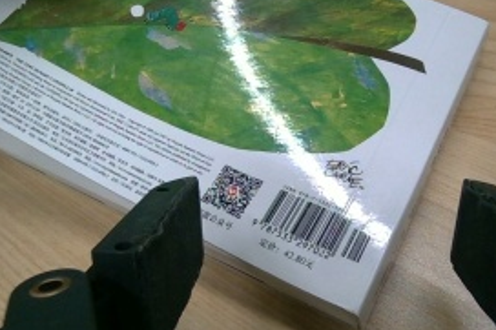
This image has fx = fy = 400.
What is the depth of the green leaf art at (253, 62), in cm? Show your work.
True size ≈ 13.6 cm
Opposite edges: (53, 62), (420, 62)
Size in the image = 420 - 53 = 367 px
Distance = focal length * true size / size in the image = 400 * 13.6 / 367 = 14.8 cm
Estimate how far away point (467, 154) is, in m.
0.140
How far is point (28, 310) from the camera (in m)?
0.061
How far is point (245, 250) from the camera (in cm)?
10.6
